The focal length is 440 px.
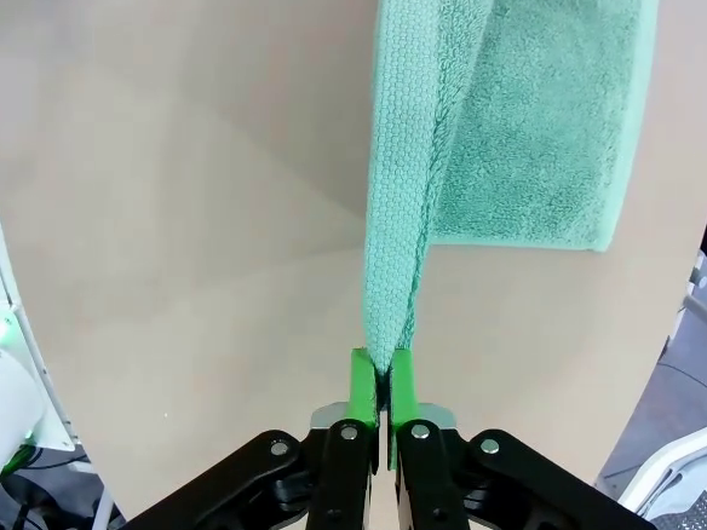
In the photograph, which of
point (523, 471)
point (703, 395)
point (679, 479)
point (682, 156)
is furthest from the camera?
point (703, 395)

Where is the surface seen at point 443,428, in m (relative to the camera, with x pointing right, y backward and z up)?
(0.022, -0.103, -0.041)

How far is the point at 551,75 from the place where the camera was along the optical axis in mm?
241

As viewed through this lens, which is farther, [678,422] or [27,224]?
[678,422]

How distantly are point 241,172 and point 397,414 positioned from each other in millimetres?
191

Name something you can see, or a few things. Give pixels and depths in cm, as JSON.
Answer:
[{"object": "towel", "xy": [402, 209], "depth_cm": 12.3}]

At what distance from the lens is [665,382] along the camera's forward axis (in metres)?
1.725

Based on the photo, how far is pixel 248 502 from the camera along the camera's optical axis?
85mm

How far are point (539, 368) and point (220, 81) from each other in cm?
33.5

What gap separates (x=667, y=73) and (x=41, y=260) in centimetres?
48.5

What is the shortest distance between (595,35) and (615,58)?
0.079 ft

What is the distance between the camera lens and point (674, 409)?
6.064 feet

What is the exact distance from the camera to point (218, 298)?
0.289 m

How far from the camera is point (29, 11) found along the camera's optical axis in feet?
0.615

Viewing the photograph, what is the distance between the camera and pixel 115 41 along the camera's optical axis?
8.22 inches

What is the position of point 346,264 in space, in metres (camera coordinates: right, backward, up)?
(-0.004, -0.289, 0.000)

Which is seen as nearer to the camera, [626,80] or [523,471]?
[523,471]

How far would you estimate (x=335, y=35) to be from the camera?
226 mm
